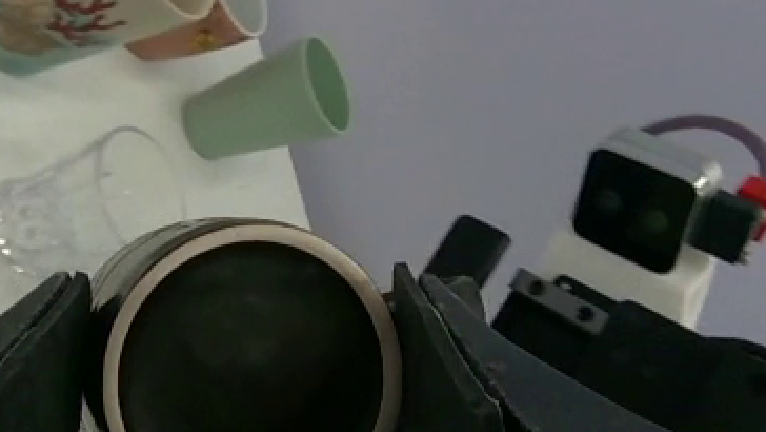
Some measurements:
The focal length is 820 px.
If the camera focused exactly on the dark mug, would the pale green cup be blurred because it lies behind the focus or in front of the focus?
Behind the focus.
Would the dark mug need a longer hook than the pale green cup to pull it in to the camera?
No.
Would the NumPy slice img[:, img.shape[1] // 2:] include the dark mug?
No.
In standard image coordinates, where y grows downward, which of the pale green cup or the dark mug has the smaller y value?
The pale green cup.
